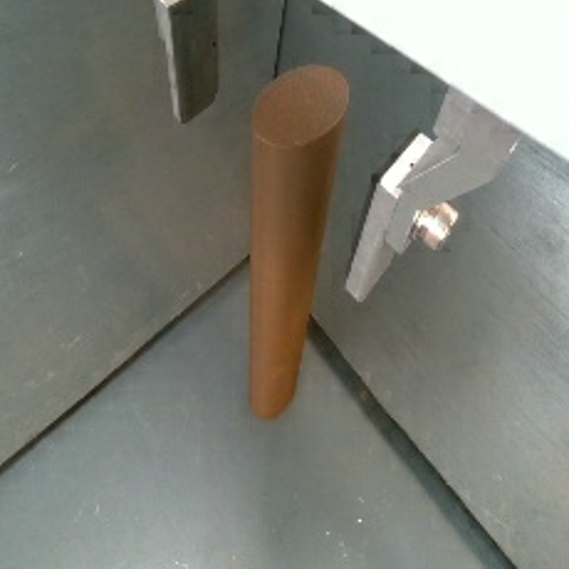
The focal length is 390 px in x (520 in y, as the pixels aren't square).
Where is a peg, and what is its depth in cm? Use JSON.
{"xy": [288, 246], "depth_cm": 12.6}
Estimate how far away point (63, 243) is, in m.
0.212
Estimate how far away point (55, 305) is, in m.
0.212
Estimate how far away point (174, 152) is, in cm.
23.8
